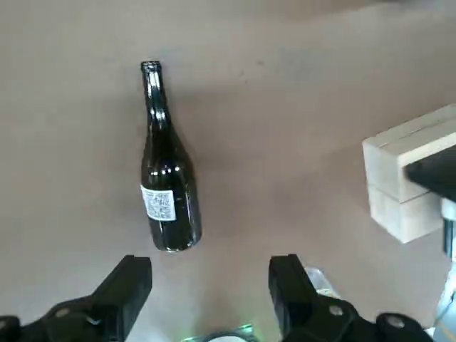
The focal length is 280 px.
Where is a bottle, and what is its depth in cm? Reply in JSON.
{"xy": [168, 183], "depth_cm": 41.0}
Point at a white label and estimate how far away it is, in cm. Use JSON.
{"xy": [159, 202], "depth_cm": 41.4}
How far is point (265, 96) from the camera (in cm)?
46.8
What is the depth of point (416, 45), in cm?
49.0
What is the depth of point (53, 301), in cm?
53.3
